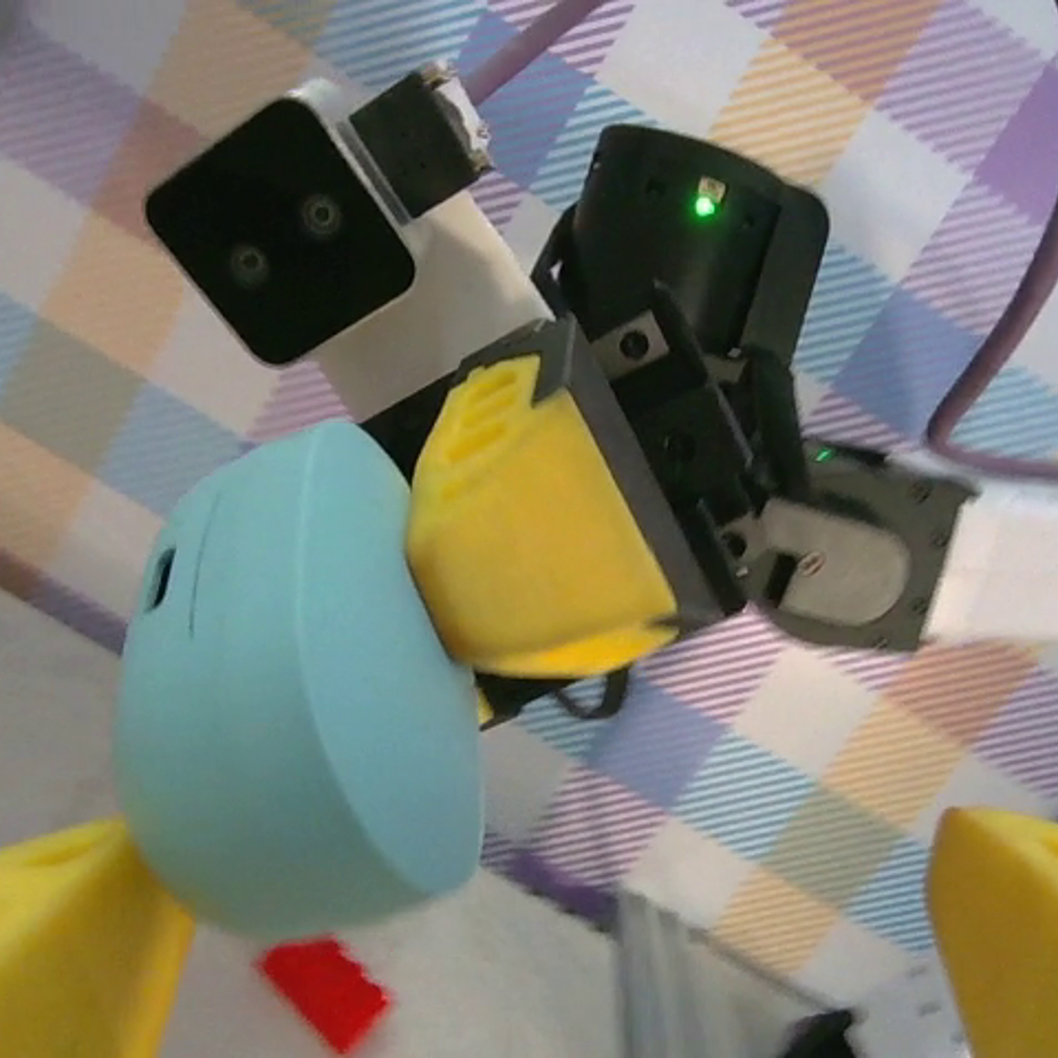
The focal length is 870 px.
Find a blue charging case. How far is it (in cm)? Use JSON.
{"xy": [298, 772], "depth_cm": 7.3}
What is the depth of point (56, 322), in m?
0.639
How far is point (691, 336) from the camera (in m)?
0.172
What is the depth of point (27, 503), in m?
0.666
